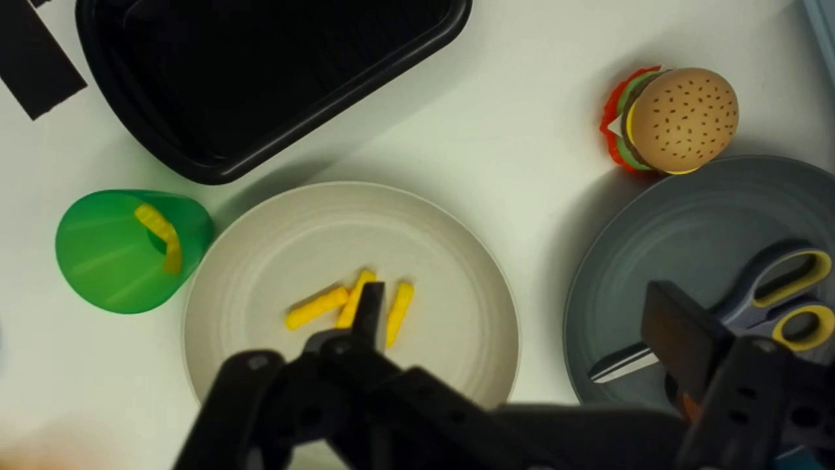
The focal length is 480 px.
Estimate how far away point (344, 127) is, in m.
0.35
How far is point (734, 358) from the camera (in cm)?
10.7
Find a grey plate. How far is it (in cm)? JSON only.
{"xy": [607, 274], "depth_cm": 37.5}
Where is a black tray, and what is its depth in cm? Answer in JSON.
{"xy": [306, 124], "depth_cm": 33.0}
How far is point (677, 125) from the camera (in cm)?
29.9
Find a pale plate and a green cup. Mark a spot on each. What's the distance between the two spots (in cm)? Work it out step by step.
Pale plate: pixel (450, 262), depth ≈ 37.1 cm
Green cup: pixel (104, 274), depth ≈ 31.6 cm
Offset across the image ≈ 23.2 cm
Depth offset = 37.1 - 31.6 = 5.5 cm
Total distance = √(offset across the image² + depth offset²) = √(23.2² + 5.5²) = 23.8 cm
